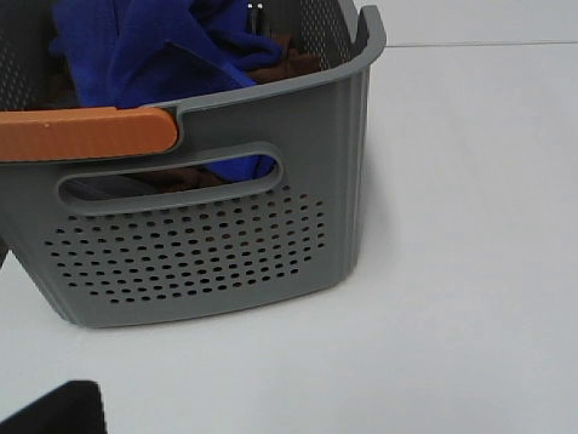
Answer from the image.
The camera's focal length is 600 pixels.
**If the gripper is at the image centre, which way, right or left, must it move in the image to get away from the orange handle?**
Right.

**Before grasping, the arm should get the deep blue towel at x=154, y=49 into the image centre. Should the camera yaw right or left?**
Left.

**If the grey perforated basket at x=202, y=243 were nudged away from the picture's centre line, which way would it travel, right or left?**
Left.

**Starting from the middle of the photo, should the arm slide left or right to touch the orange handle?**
Left.

